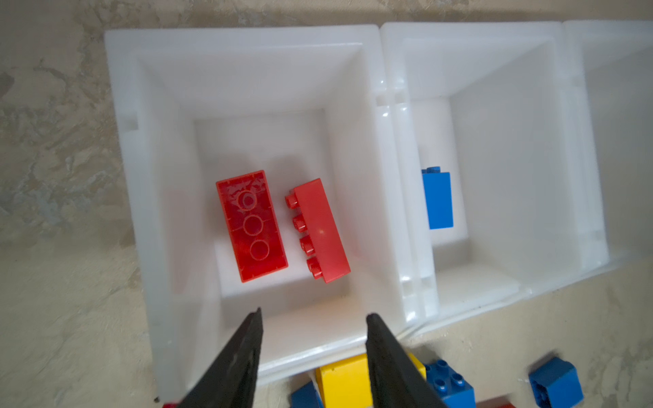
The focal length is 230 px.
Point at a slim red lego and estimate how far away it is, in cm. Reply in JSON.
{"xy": [243, 193], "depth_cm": 15.0}
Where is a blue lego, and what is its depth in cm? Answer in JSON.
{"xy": [554, 378], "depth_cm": 21.5}
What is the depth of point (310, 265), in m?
0.165
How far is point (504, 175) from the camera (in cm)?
17.4
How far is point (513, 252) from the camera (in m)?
0.175
